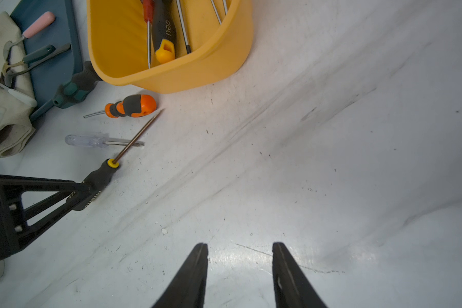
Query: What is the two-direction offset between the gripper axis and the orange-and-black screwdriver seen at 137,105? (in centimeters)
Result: Go 12.1 centimeters left and 4.5 centimeters up.
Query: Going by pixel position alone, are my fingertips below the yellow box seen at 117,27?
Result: Yes.
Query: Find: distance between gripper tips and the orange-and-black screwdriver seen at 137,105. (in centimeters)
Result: Distance is 19.2 centimeters.
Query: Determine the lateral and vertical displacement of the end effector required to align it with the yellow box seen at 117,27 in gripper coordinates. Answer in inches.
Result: It's 5.4 inches left and 4.7 inches up in the gripper's frame.
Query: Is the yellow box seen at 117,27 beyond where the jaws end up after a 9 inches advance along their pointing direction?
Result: no
